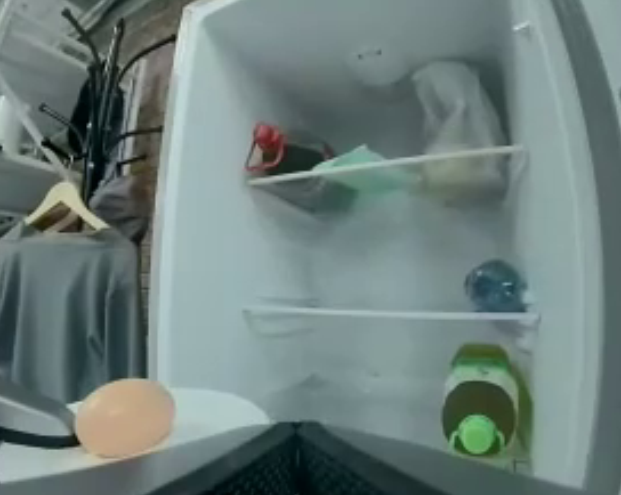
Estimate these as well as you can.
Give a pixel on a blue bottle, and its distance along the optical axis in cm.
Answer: (492, 283), 44.9 centimetres
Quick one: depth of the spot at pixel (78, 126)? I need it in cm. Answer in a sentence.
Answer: The distance from the camera to the spot at pixel (78, 126) is 76.3 centimetres.
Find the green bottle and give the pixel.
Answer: (487, 398)
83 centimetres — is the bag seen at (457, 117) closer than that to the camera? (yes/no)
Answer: yes
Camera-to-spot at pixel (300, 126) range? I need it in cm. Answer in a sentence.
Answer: The distance between the lens and the spot at pixel (300, 126) is 70.5 centimetres.
